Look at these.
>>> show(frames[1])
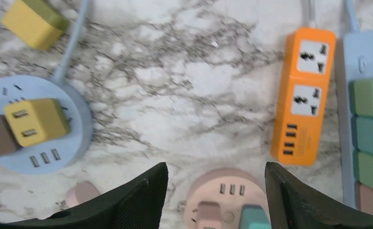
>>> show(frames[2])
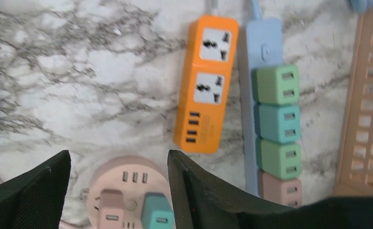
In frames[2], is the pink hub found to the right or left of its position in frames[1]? Left
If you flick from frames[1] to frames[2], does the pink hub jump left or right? Left
